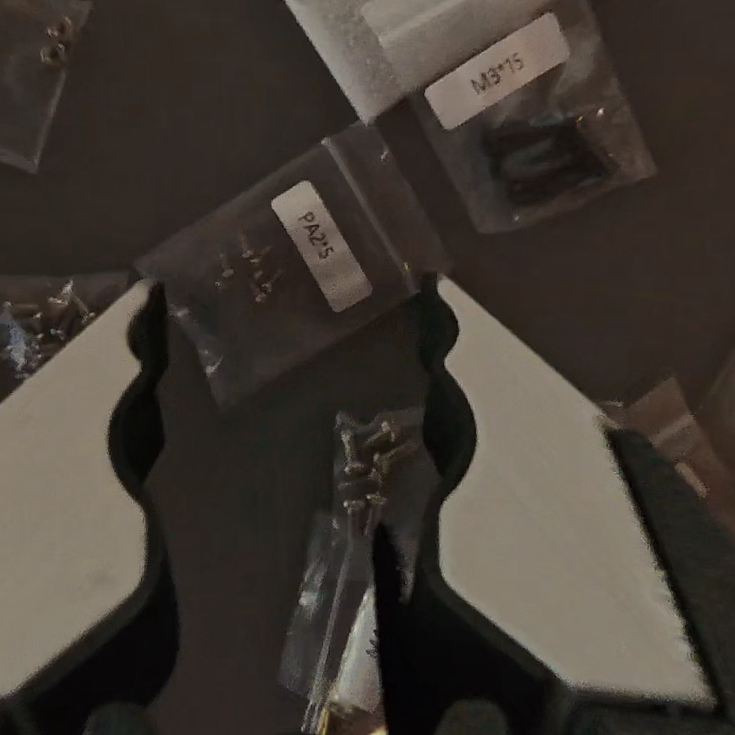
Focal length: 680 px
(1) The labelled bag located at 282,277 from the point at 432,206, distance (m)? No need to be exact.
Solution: The distance is about 0.04 m.
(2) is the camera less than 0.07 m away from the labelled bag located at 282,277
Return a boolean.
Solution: false
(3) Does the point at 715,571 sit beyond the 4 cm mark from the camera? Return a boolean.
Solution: true
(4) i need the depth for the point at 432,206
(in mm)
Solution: The depth is 154 mm.
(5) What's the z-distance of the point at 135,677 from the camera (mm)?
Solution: It's roughly 71 mm from the lens.
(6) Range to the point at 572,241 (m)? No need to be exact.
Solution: Approximately 0.15 m.
